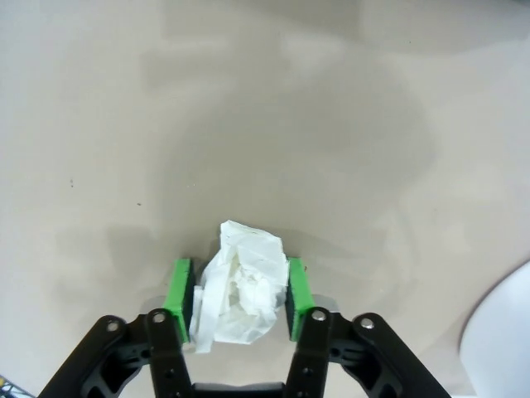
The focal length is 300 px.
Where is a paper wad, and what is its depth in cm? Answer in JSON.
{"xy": [242, 290], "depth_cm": 12.4}
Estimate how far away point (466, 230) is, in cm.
14.6
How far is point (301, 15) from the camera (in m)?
0.097
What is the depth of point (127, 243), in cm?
14.3
